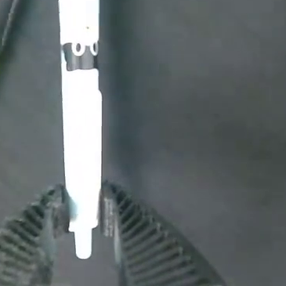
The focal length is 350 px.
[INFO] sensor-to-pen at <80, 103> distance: 108 mm
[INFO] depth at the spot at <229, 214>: 164 mm
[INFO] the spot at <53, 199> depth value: 114 mm
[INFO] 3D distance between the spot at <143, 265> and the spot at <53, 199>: 40 mm
